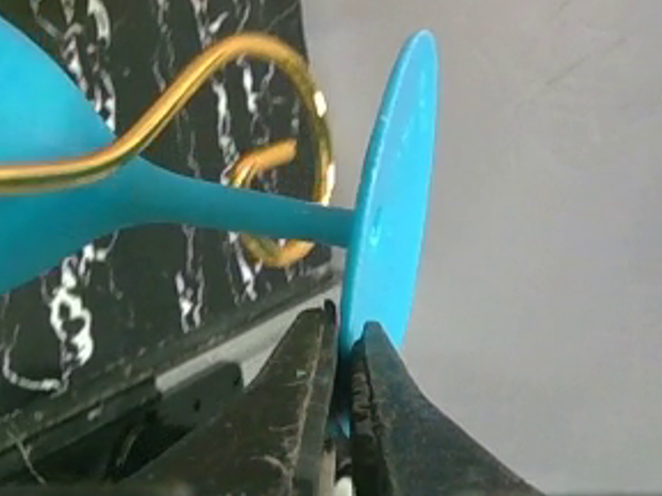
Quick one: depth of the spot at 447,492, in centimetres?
7.8cm.
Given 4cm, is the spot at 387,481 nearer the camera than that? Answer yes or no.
No.
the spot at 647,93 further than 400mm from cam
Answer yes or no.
Yes.
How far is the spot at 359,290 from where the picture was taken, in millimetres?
137mm.
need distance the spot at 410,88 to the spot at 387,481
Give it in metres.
0.092m.
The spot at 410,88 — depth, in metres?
0.158m.
